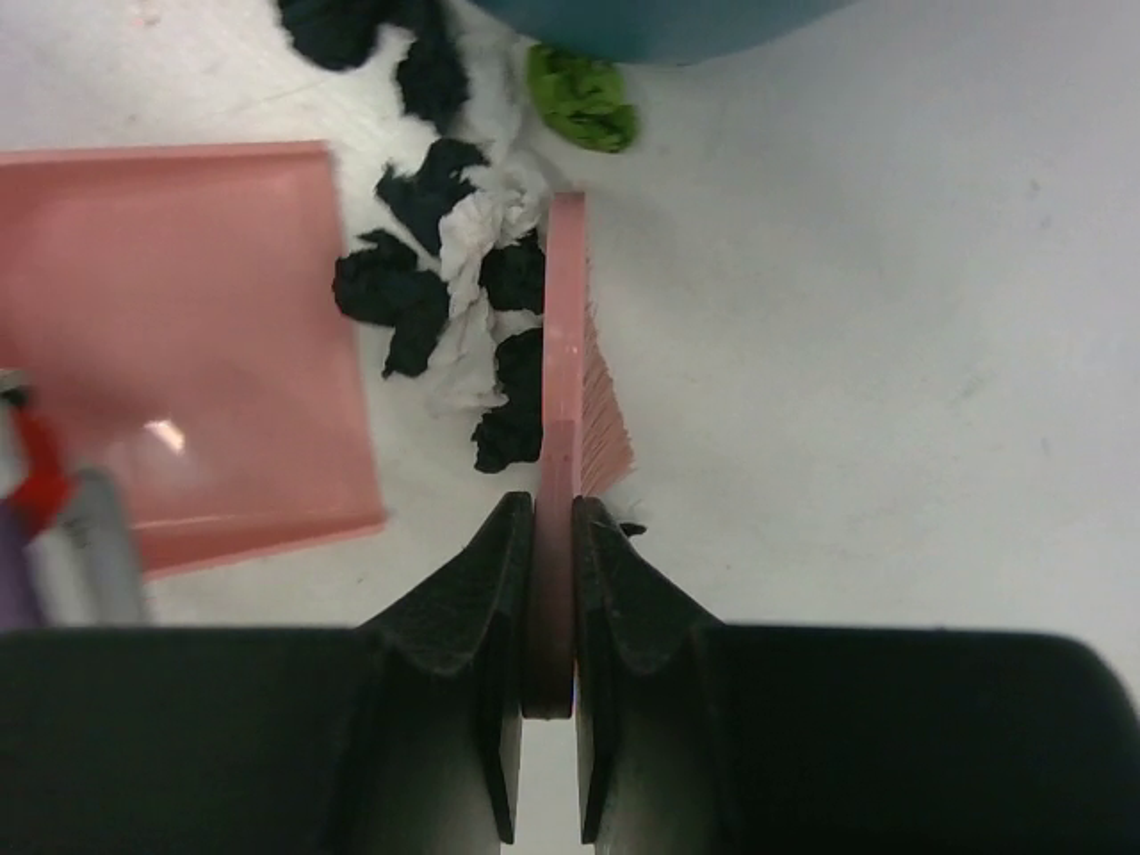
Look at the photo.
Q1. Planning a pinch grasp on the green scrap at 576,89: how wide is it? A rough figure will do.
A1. 3 cm

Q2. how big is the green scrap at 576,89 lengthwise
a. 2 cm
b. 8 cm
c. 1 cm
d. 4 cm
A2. d

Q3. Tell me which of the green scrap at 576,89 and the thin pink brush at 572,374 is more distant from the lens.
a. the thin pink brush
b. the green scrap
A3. b

